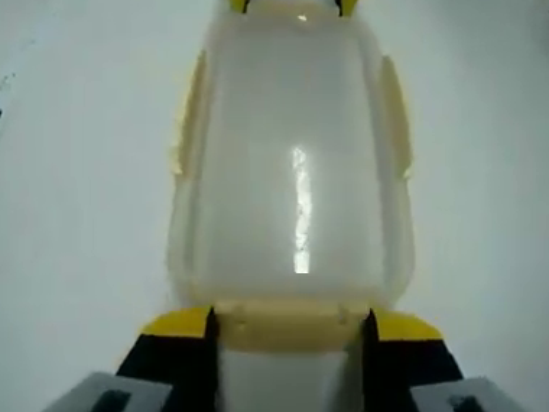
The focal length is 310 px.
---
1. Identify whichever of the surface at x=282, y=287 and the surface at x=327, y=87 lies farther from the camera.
The surface at x=327, y=87
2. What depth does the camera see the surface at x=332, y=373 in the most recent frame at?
About 12.3cm
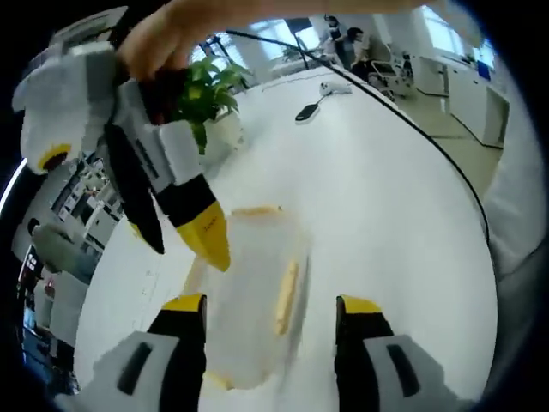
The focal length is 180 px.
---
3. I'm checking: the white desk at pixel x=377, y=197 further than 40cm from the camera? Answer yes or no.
No
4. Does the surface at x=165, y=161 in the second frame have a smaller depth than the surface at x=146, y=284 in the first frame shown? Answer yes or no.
Yes
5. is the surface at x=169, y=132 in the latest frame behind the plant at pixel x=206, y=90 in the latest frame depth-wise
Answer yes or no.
No
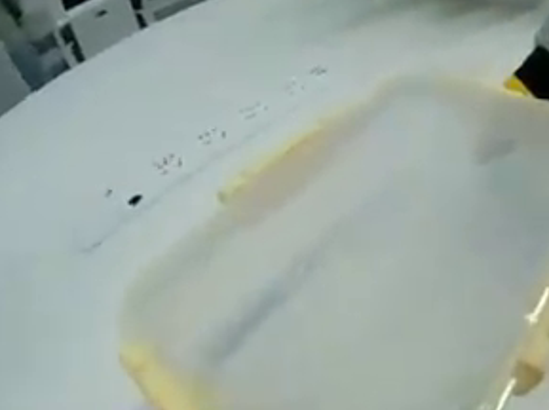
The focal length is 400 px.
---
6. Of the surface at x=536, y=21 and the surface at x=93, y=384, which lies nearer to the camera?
The surface at x=93, y=384
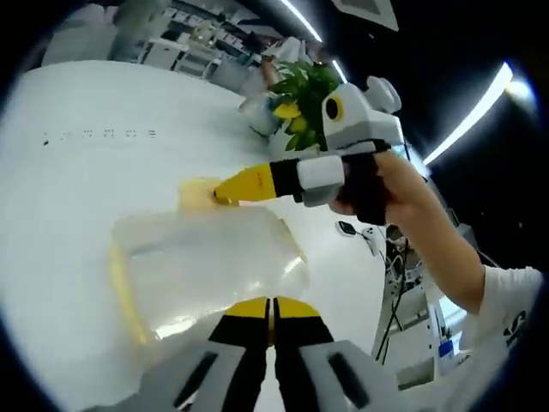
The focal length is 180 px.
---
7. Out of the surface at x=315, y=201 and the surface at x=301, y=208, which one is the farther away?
The surface at x=301, y=208
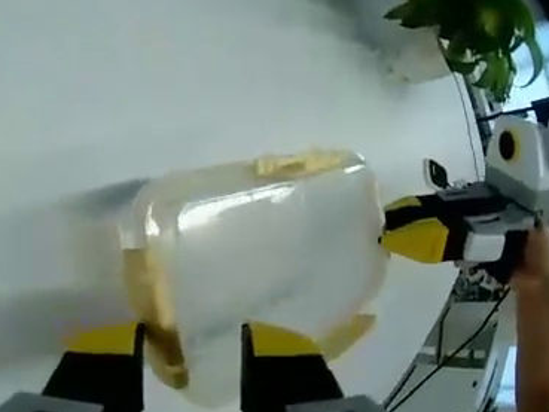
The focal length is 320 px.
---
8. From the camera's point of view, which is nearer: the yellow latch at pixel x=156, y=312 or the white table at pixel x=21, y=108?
The yellow latch
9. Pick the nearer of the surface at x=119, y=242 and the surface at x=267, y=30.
The surface at x=119, y=242
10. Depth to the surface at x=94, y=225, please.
About 15.7cm
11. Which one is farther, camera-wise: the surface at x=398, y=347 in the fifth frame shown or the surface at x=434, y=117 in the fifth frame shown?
The surface at x=434, y=117 in the fifth frame shown
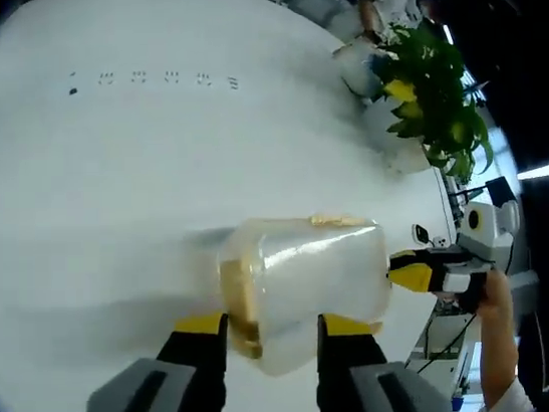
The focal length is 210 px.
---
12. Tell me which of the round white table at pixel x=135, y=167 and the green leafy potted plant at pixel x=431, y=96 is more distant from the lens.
The green leafy potted plant
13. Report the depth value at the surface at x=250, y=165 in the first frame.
About 14.3cm
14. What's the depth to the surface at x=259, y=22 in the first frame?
About 18.1cm
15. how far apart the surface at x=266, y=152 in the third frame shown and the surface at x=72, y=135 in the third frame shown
About 28.2cm
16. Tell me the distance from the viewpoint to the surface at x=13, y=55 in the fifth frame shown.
About 12.2cm
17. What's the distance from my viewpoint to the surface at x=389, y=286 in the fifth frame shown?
About 38.7cm
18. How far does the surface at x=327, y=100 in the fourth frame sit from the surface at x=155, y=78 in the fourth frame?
About 59.6cm
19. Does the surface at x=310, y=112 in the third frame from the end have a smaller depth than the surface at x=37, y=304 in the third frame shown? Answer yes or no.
No
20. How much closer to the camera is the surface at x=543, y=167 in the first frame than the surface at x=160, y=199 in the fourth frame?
5.3cm
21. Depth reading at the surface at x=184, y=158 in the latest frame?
About 18.9cm
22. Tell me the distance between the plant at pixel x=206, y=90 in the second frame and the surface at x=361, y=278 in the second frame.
About 46.2cm
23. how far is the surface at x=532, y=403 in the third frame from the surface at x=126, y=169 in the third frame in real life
About 33.0cm
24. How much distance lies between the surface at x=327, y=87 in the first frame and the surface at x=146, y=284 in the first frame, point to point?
About 14.1cm
